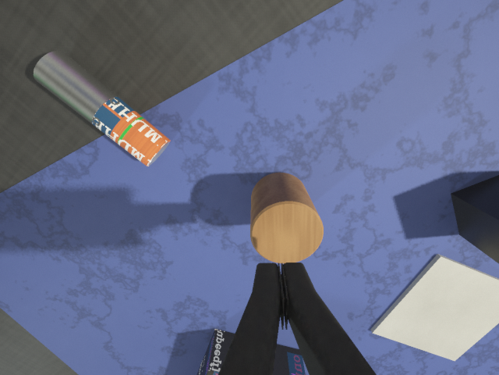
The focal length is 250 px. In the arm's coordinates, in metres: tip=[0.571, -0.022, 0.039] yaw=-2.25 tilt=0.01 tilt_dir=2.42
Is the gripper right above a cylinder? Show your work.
Cylinder: pixel (284, 219)
Going straight down, the gripper lands at: (276, 247)
Gap right in the image ≈ 0.004 m
Gap up in the image ≈ 0.016 m
Image right, in the arm's axes = (cos(yaw), sin(yaw)) = (cos(-2.25), sin(-2.25)) = (-0.628, -0.778)
Image up, in the arm's axes = (-sin(yaw), cos(yaw)) = (0.778, -0.628)
Move = gap right * image right + gap up * image up = 0.004 * (-0.628, -0.778) + 0.016 * (0.778, -0.628) = (0.010, -0.013) m
Goal = tip + move = (0.571, -0.022) + (0.010, -0.013) = (0.581, -0.035) m
Length of the move = sqrt(0.010^2 + (-0.013)^2) = 0.016 m
Lined up (within 0.02 m)? 0.016 < 0.02, so yes
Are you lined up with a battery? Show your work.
Battery: pixel (100, 106)
Going straight down, the gripper lands at: (276, 247)
Gap right in the image ≈ -0.091 m
Gap up in the image ≈ 0.072 m
Image right, in the arm's axes = (cos(yaw), sin(yaw)) = (cos(-2.25), sin(-2.25)) = (-0.628, -0.778)
Image up, in the arm's axes = (-sin(yaw), cos(yaw)) = (0.778, -0.628)
Move = gap right * image right + gap up * image up = -0.091 * (-0.628, -0.778) + 0.072 * (0.778, -0.628) = (0.113, 0.026) m
Goal = tip + move = (0.571, -0.022) + (0.113, 0.026) = (0.684, 0.004) m
Length of the move = sqrt(0.113^2 + 0.026^2) = 0.116 m
Lined up (within 0.02 m)? 0.116 >= 0.02, so no
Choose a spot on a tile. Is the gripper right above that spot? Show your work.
Tile: pixel (444, 309)
Going straight down, the gripper lands at: (276, 247)
Gap right in the image ≈ 0.142 m
Gap up in the image ≈ -0.095 m
Image right, in the arm's axes = (cos(yaw), sin(yaw)) = (cos(-2.25), sin(-2.25)) = (-0.628, -0.778)
Image up, in the arm's axes = (-sin(yaw), cos(yaw)) = (0.778, -0.628)
Move = gap right * image right + gap up * image up = 0.142 * (-0.628, -0.778) + (-0.095) * (0.778, -0.628) = (-0.163, -0.051) m
Goal = tip + move = (0.571, -0.022) + (-0.163, -0.051) = (0.408, -0.073) m
Length of the move = sqrt((-0.163)^2 + (-0.051)^2) = 0.171 m
Lined up (within 0.02 m)? 0.171 >= 0.02, so no
